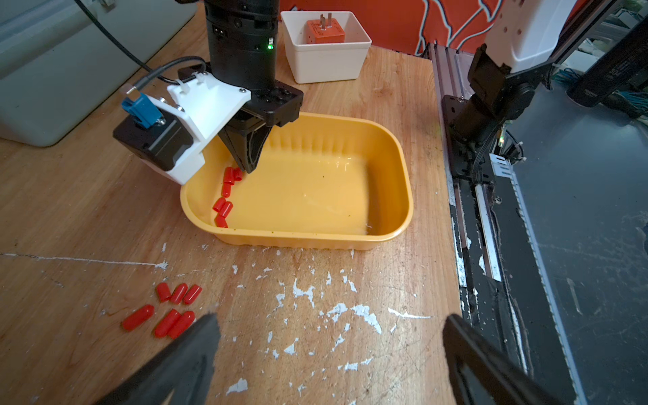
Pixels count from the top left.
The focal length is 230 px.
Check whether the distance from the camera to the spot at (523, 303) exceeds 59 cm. Nope.
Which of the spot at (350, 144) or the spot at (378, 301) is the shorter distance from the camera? The spot at (378, 301).
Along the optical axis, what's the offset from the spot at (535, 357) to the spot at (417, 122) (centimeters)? About 17.7 cm.
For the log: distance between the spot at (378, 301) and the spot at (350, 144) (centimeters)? About 20.4 cm.
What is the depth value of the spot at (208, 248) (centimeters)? About 26.4 cm.
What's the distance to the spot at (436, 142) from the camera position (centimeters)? About 41.0 cm.
